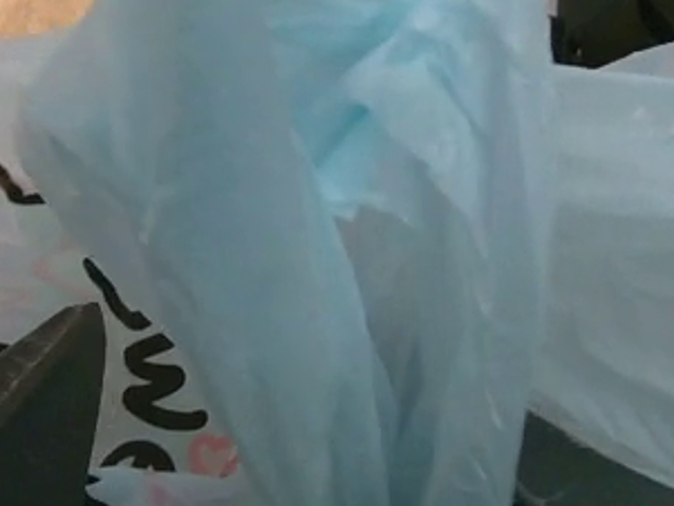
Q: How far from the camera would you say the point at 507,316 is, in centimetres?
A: That's 9.7 centimetres.
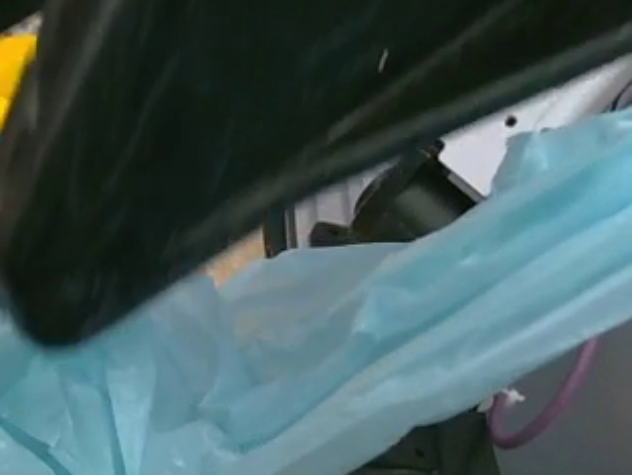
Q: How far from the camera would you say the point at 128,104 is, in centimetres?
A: That's 5.8 centimetres.
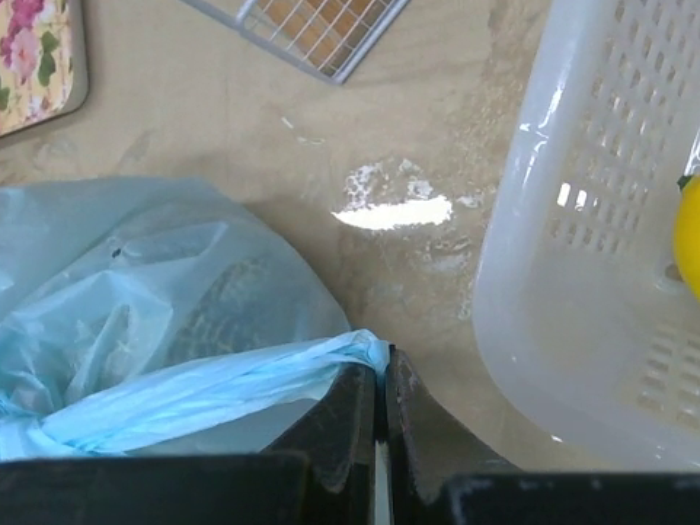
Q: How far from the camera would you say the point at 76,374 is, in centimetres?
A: That's 19.4 centimetres.
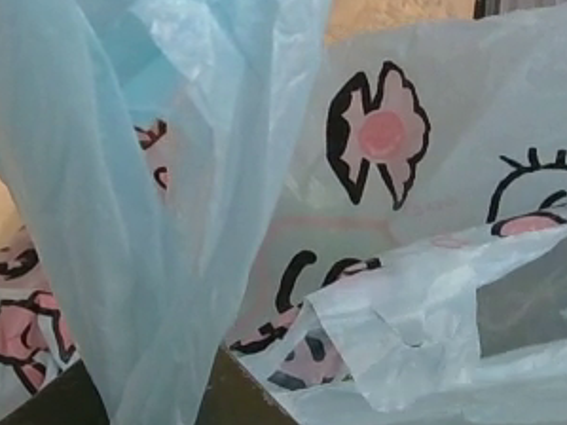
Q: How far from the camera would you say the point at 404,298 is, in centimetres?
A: That's 16.5 centimetres.
